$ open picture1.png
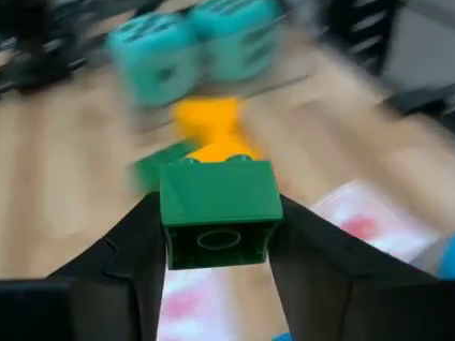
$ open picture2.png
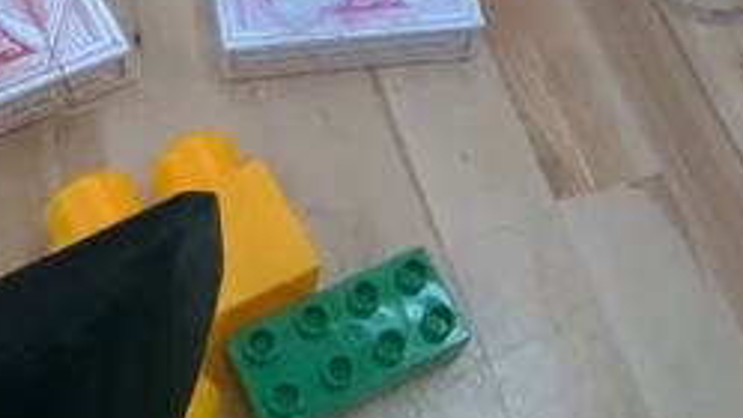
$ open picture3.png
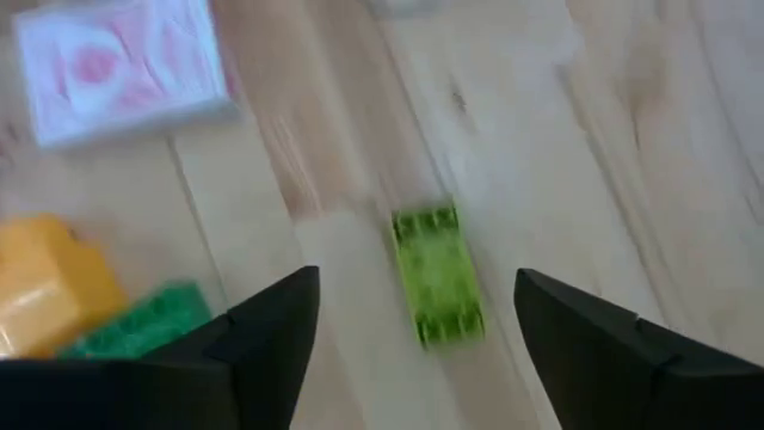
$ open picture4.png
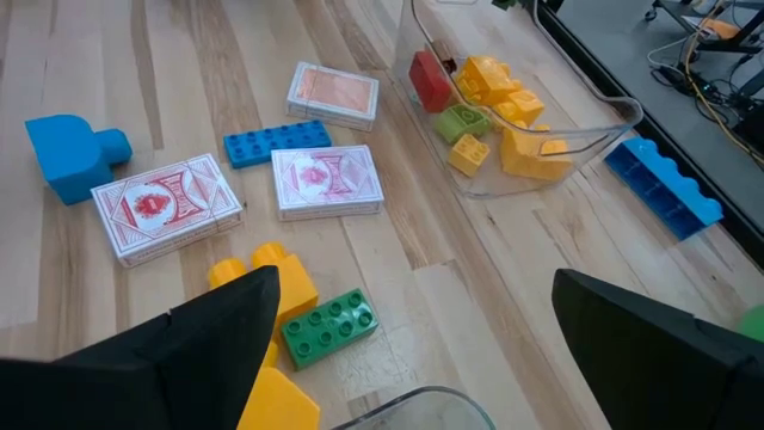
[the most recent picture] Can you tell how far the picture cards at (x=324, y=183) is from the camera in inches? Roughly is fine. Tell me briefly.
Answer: The depth is 14 inches.
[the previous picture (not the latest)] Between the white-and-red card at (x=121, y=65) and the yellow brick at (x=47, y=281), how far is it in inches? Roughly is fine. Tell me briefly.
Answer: I get 4 inches.
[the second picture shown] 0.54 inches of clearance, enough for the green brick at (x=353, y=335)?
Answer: Nope
